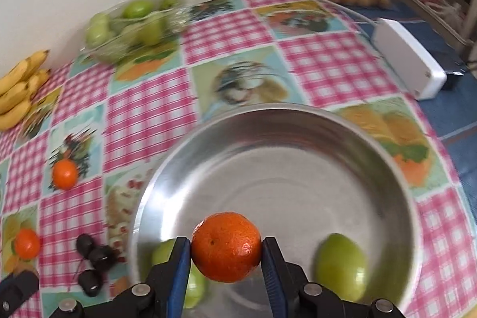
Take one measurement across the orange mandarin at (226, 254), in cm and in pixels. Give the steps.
Actual span ≈ 3.6 cm
Edge pixels: (226, 211), (226, 283)
Apparent span = 283 - 211 = 72 px
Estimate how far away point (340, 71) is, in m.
0.24
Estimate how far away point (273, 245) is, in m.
0.11
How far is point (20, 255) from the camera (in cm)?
21.8
